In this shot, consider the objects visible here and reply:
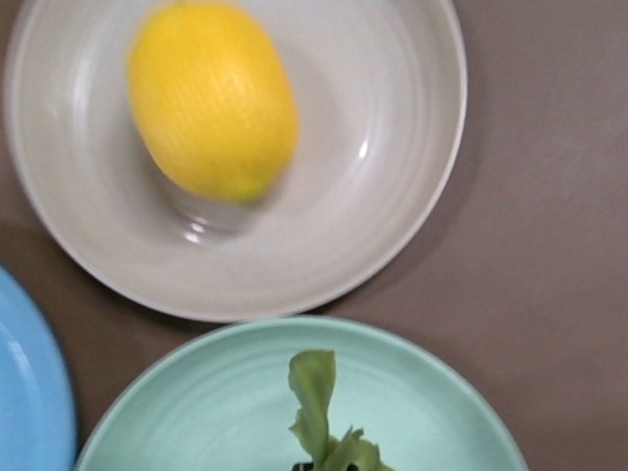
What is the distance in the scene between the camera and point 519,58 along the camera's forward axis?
10.33 inches

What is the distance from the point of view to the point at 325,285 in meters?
0.245

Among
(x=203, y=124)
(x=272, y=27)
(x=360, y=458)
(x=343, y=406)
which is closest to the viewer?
(x=360, y=458)

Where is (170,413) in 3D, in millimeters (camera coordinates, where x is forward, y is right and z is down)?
(245, -60, 76)

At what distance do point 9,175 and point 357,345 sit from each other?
18.3 centimetres

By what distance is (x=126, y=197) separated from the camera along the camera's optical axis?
0.265 metres

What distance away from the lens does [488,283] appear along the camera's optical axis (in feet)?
0.814

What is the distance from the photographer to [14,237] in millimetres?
280

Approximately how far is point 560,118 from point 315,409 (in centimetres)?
18.0

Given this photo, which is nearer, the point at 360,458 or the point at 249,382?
the point at 360,458

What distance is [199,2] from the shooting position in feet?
0.747

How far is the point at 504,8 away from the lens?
0.875 ft

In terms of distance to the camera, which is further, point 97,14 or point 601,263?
point 97,14

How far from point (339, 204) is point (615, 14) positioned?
154 mm

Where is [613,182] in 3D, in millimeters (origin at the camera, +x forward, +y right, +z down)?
(248, 133, -24)

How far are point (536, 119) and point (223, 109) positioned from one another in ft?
0.458

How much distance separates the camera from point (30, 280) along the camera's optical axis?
0.277 meters

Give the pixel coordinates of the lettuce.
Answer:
(330, 467)
